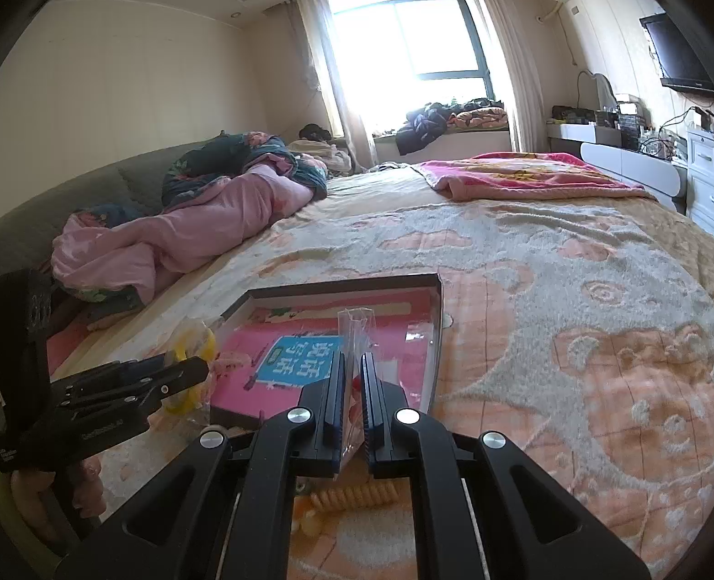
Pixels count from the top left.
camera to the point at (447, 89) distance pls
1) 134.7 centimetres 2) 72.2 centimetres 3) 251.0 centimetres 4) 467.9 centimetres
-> 3
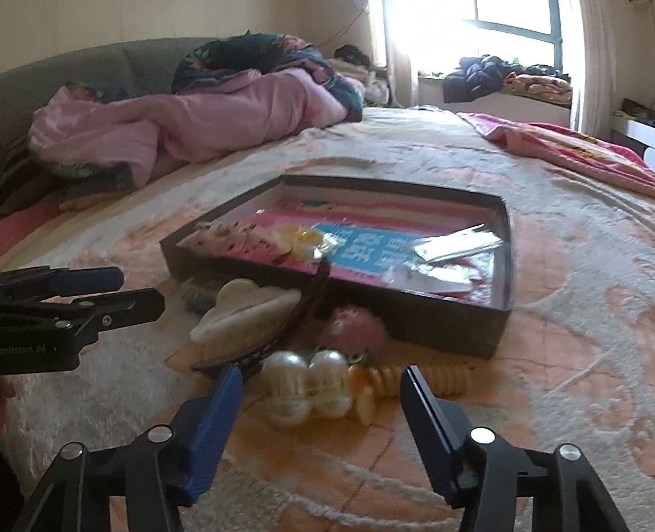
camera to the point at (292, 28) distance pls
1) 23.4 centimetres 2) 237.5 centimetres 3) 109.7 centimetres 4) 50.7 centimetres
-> 2
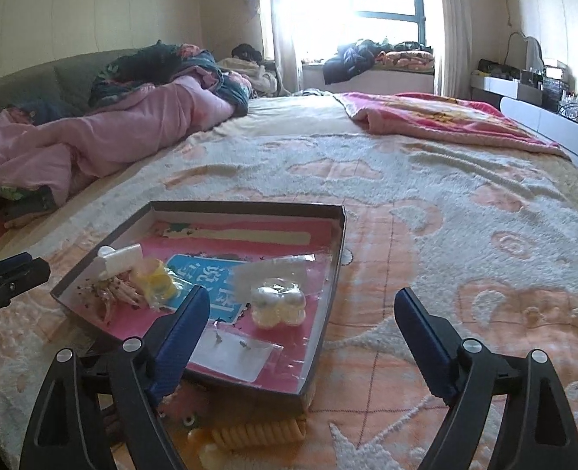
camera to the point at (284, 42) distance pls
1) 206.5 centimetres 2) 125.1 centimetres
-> 1
